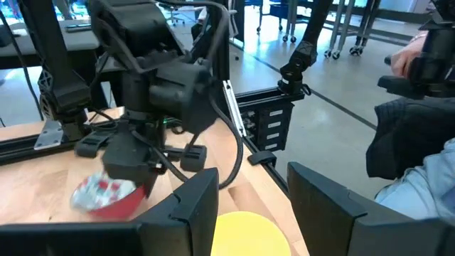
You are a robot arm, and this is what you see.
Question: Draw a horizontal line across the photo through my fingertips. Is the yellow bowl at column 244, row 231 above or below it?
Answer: below

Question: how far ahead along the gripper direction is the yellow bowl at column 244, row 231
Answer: 6.5 in

